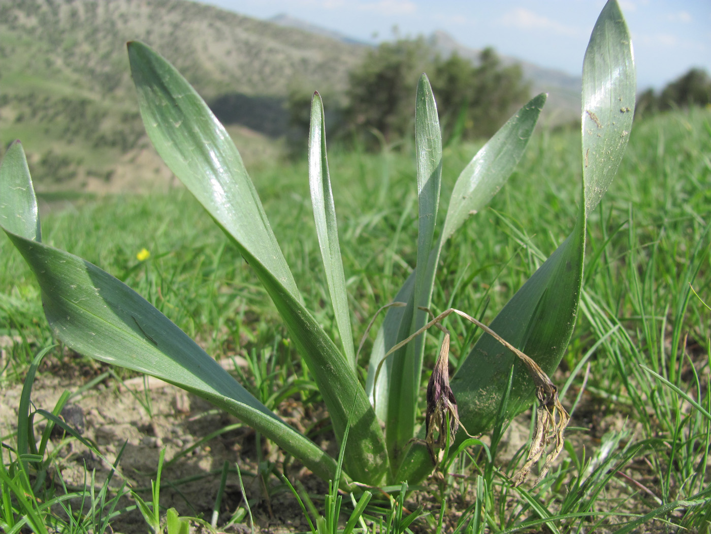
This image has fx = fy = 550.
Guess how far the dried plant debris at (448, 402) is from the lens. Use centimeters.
Somewhere near 22.7 centimeters.

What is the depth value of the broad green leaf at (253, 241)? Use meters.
0.255 meters from the camera.

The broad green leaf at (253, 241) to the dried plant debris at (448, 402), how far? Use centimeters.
Roughly 11.2 centimeters in a straight line.

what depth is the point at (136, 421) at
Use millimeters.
Roughly 362 millimeters.

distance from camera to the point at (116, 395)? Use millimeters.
Approximately 375 millimeters.

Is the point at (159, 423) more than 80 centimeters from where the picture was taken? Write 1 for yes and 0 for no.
0

